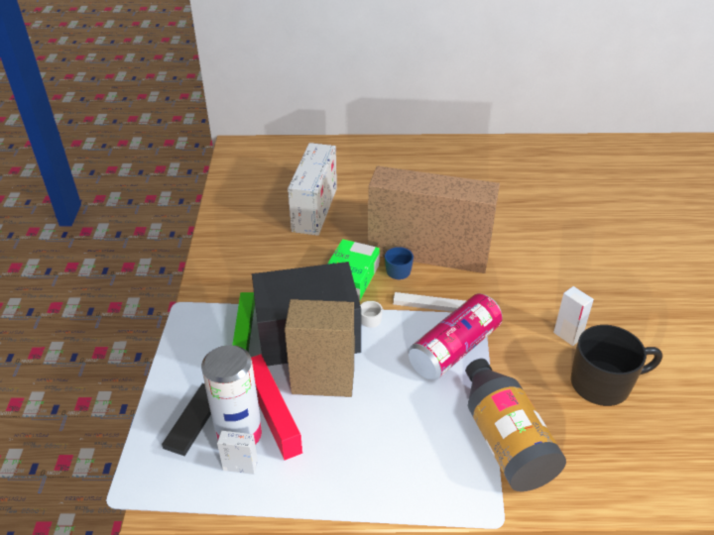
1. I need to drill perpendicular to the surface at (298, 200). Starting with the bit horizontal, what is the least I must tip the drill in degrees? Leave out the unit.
0
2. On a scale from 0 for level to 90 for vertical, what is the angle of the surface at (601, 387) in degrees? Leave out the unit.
87
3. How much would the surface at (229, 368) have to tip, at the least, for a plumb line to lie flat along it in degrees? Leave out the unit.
90
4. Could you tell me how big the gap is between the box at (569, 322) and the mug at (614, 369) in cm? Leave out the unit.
2.5
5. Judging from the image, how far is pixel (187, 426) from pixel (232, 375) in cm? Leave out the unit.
14.5
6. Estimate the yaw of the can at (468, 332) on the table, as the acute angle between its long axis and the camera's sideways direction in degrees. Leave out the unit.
45
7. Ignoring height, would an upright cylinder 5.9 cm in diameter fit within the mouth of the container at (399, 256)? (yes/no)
No.
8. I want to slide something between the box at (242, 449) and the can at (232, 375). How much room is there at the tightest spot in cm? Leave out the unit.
0.6
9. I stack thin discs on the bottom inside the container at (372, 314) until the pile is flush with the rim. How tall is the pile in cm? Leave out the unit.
1.8
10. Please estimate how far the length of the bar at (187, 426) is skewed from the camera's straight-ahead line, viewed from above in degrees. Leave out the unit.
20
